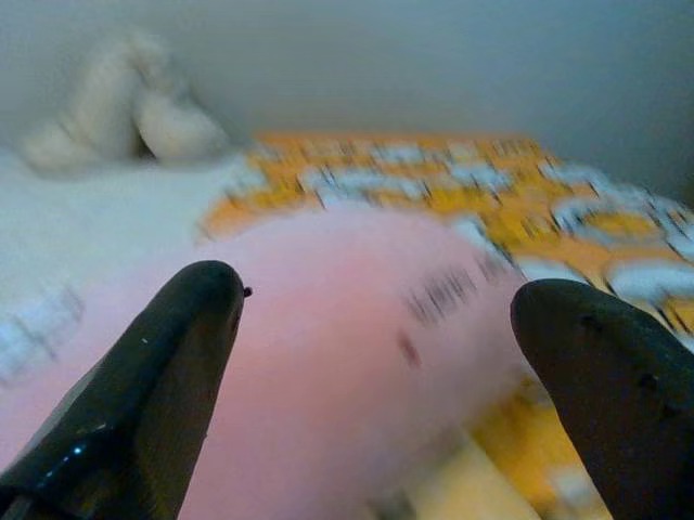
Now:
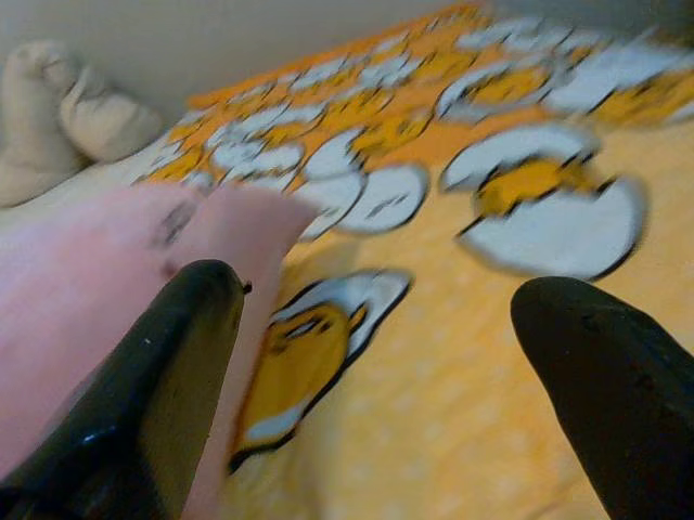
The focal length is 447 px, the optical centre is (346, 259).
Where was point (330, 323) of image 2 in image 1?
hidden
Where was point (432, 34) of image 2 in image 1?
[509, 156]
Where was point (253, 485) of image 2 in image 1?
out of view
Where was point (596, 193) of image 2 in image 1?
out of view
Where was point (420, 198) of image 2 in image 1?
hidden
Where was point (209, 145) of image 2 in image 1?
[308, 185]
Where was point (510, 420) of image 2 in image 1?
out of view
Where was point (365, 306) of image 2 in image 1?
hidden
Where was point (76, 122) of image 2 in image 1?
[156, 120]
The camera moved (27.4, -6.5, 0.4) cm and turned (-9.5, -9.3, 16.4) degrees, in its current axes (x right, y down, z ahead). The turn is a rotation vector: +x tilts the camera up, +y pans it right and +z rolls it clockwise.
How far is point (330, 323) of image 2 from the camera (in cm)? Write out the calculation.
Same point in image 1: hidden, so can't triangulate
Depth ≈ 33.4 cm
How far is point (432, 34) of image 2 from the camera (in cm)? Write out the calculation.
Same point in image 1: (509, 156)
Lens distortion: small
Without the rotation = (509, 156) rotated by (9.5, 9.3, -16.4) degrees = (557, 3)
Shift in x = 557 − 432 = 125 px
Pixels from centre = 557 − 346 = 211 px
Depth = (focal length × move right − pixels from centre × move ahead) ÷ shift = (447 × 27.4 − 211 × 0.4) ÷ 125 = (12247.8 − 84.4) ÷ 125 = 12163.4 ÷ 125 = 97.3 cm
